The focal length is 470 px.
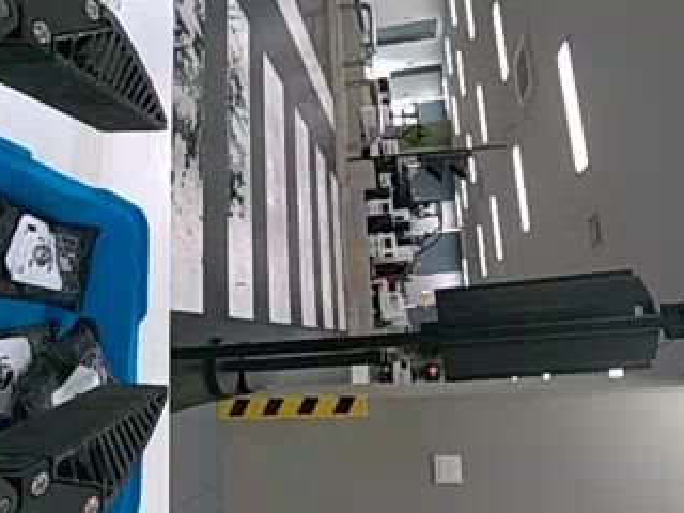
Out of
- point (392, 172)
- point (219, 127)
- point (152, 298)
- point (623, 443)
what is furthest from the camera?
point (392, 172)

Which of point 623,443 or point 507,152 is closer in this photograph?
point 623,443

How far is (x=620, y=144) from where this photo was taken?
3.568 metres

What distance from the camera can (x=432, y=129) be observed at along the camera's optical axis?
28.909 feet

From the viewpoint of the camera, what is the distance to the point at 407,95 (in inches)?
348.08

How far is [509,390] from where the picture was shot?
2.379 m

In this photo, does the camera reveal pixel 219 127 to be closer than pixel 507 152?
Yes

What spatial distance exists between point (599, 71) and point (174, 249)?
365.0 centimetres

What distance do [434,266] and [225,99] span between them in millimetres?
7125

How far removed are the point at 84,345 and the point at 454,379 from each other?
59.51 inches

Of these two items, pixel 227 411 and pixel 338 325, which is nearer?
pixel 227 411

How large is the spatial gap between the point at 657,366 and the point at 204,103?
3480mm

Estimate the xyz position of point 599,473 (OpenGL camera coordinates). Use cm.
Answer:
(116.9, -98.6, -211.4)

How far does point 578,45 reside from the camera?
4.186 meters

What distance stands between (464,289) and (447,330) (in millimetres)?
204

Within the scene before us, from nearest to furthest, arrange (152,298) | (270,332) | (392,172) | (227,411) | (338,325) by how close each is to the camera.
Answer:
(152,298), (227,411), (270,332), (338,325), (392,172)

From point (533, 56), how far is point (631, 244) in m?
3.138

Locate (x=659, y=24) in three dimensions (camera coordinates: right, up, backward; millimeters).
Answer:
(1982, 1452, -2901)

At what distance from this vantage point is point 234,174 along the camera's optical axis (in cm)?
300.2

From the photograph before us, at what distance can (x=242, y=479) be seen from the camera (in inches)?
94.05

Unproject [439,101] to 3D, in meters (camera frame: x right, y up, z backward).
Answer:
(1.828, 2.927, -8.748)

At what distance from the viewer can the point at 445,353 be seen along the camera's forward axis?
5.488 feet

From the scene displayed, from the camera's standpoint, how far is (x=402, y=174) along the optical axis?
373.29 inches
